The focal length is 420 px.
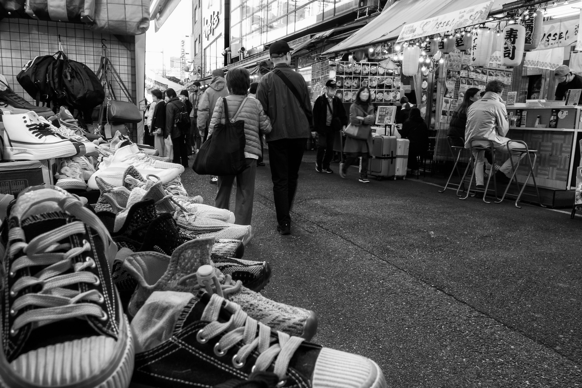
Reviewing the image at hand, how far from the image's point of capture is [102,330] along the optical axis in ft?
2.02

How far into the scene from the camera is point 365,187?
7645mm

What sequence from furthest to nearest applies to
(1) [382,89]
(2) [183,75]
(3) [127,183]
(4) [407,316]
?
(2) [183,75] → (1) [382,89] → (4) [407,316] → (3) [127,183]

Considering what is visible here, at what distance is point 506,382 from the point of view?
193 cm

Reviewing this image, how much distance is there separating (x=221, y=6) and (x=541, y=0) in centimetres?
2726

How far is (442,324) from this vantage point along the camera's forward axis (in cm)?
248

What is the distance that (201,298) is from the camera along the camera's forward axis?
758 mm

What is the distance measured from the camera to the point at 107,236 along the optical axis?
79cm

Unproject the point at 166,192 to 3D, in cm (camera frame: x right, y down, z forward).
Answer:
(-42, 0, 143)

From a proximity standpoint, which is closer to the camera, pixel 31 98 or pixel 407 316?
pixel 407 316

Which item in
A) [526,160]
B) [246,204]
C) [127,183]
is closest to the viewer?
[127,183]

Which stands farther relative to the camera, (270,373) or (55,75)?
(55,75)

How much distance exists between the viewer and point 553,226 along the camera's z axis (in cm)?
513

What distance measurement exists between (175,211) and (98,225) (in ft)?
1.81

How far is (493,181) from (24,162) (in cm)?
713

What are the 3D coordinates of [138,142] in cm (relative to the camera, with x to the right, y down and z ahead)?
(-177, -59, 490)

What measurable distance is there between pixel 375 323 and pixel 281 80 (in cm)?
264

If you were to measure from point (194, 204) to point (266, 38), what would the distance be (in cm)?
2215

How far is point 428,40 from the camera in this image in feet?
29.8

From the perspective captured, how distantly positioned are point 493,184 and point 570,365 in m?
5.84

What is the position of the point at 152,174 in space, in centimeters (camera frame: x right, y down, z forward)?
(-56, -8, 171)

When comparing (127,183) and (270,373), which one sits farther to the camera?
(127,183)

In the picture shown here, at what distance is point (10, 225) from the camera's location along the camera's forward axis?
70cm
